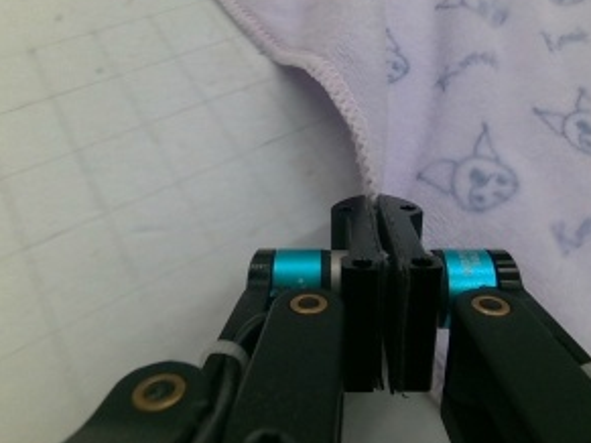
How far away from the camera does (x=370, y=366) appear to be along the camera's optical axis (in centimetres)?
7.9

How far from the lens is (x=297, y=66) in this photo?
14.3 centimetres

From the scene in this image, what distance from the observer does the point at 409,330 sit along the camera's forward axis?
7.7cm

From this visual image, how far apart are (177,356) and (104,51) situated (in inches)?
4.20

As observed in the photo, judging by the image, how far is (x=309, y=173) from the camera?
5.07 inches

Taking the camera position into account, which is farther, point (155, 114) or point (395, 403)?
point (155, 114)

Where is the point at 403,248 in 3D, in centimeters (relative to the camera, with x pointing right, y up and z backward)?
(2.0, -0.5, -8.1)

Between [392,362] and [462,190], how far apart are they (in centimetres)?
5.5

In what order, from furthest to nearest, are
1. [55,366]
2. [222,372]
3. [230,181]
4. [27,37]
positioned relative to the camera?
[27,37] → [230,181] → [55,366] → [222,372]

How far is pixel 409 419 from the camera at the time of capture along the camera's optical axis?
0.289 feet

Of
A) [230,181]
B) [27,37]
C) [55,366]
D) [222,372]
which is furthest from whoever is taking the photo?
[27,37]

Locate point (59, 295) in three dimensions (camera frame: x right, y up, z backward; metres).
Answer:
(-0.055, -0.017, -0.107)

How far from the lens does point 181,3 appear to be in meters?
0.166

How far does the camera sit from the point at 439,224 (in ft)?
0.356

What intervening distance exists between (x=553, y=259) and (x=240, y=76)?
110 millimetres

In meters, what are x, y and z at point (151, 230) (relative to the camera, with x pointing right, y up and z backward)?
(-0.037, -0.002, -0.117)

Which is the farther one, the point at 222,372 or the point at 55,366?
the point at 55,366

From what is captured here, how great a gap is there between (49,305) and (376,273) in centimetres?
7.7

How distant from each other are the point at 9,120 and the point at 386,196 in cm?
11.1

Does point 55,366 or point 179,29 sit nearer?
point 55,366

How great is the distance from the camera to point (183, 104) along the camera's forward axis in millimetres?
140

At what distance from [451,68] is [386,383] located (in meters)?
0.117

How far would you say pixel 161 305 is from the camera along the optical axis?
0.352ft
